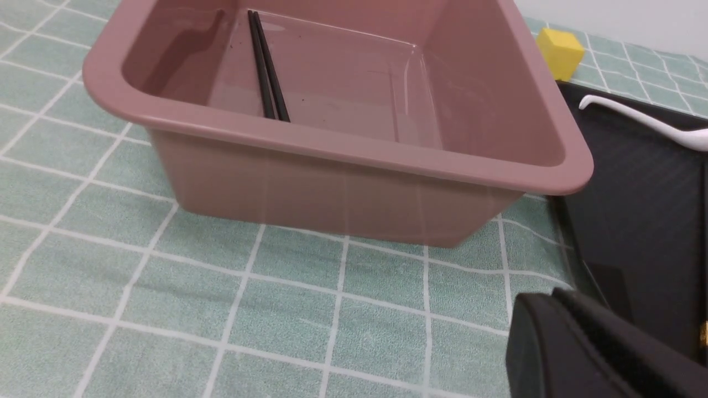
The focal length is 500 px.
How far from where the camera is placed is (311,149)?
19.3 centimetres

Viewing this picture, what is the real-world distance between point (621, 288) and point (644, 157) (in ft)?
0.596

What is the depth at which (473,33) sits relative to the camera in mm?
365

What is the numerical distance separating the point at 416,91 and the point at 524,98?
131 mm

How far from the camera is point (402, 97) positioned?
1.287ft

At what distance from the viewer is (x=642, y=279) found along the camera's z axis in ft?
1.041

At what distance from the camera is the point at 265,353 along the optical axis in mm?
222

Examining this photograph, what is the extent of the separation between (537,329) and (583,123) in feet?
1.268

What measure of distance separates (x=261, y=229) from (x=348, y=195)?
0.058 m

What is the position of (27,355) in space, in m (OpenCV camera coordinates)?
(-0.129, 0.059, 0.196)

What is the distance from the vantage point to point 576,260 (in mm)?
313

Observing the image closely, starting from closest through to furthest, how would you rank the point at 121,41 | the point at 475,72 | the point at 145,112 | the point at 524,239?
the point at 145,112, the point at 121,41, the point at 524,239, the point at 475,72

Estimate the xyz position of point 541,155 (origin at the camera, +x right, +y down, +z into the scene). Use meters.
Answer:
(0.095, -0.026, 0.256)

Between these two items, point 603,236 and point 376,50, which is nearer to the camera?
point 603,236

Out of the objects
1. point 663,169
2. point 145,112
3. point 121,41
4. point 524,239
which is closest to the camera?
point 145,112

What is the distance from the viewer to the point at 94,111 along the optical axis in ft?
0.976

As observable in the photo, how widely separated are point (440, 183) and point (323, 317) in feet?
0.279

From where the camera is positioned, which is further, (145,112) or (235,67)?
(235,67)

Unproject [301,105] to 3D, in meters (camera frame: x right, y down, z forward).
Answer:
(-0.038, -0.070, 0.351)

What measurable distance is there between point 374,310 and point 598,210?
198mm

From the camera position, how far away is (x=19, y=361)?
19.4cm

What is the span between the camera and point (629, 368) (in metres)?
0.087

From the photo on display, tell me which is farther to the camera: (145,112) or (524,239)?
(524,239)
